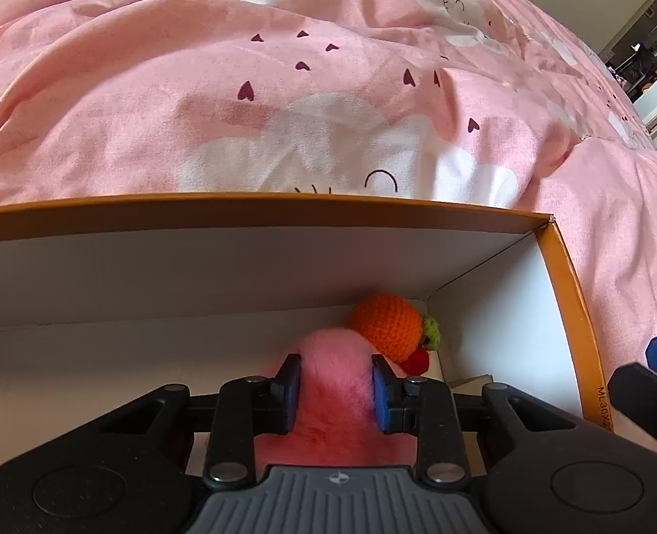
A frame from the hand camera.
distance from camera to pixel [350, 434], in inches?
Maybe 4.7 in.

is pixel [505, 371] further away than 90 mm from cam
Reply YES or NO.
YES

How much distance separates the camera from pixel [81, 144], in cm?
The camera is 18.0 cm from pixel [81, 144].

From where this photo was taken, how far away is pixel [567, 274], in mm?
Roughly 147 mm from the viewpoint.

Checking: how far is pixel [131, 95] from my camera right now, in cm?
It's about 18.8 cm away.

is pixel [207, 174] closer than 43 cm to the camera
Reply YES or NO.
YES

